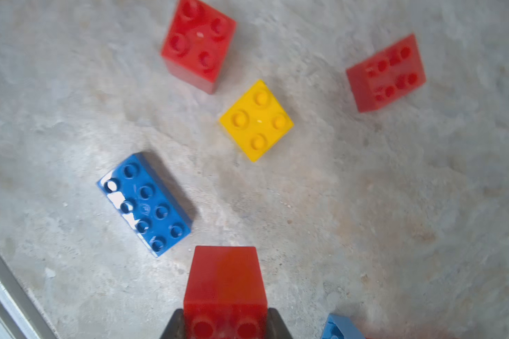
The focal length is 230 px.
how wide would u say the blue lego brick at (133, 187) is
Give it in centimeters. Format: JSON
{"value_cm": 3.4}
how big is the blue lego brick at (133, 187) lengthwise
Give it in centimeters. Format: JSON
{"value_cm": 6.3}
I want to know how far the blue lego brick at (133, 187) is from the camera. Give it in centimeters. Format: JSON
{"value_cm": 15.7}
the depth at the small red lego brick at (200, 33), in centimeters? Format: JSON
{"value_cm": 12.4}
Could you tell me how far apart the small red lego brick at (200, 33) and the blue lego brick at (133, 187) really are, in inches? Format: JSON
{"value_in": 3.8}
